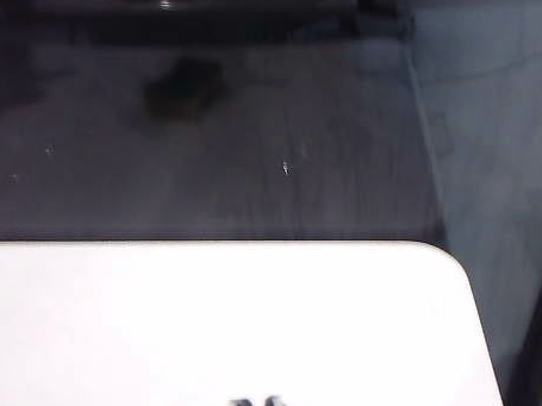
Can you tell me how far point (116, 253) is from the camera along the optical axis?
0.532 meters

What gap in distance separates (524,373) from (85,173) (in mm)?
549

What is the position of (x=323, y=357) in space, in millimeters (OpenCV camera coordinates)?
(41, 121, 424)

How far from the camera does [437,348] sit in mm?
421

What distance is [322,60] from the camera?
42.3 cm

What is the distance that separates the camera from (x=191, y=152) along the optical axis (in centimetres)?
48.4

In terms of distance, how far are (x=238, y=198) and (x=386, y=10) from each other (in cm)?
21.7

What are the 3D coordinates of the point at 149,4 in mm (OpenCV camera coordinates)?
(-88, -144, 398)

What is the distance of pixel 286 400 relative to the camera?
40.0cm

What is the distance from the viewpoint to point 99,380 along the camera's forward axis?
42.7 centimetres

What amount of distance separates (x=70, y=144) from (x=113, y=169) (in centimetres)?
4.1

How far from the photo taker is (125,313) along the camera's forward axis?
475 millimetres

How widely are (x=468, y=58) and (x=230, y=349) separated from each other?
29.9 centimetres

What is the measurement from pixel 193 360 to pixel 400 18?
30.8cm

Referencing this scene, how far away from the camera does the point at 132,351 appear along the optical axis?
0.444m

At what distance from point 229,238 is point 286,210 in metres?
0.068

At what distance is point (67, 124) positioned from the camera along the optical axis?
470 millimetres

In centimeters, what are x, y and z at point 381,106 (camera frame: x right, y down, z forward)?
(9.3, -8.1, 44.9)
